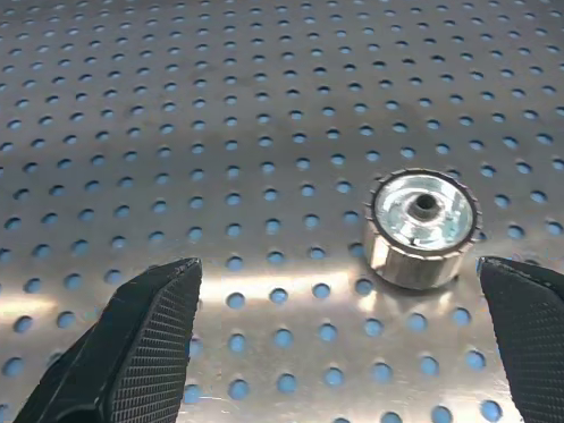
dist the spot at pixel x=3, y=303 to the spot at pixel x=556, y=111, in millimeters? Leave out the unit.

271

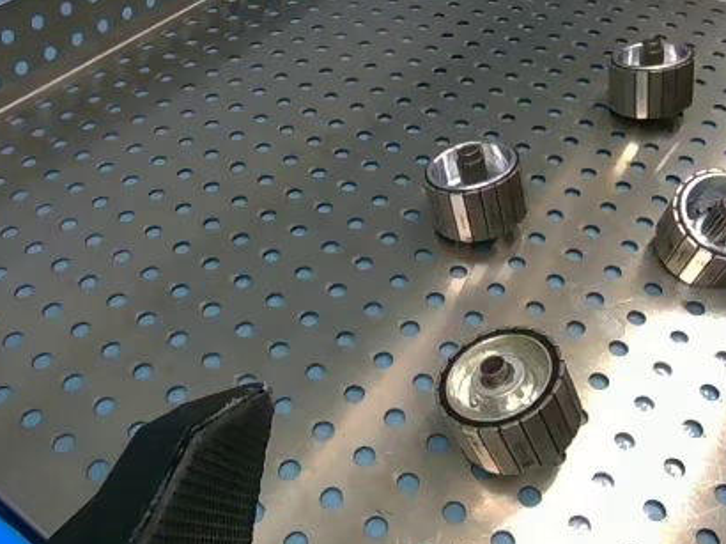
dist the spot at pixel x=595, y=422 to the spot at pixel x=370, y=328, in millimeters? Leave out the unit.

83

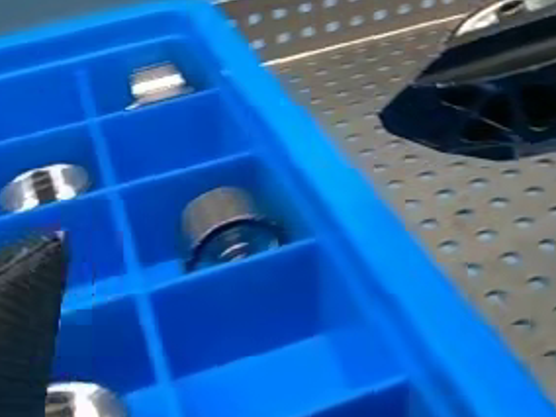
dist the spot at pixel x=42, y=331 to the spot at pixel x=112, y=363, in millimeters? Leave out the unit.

128

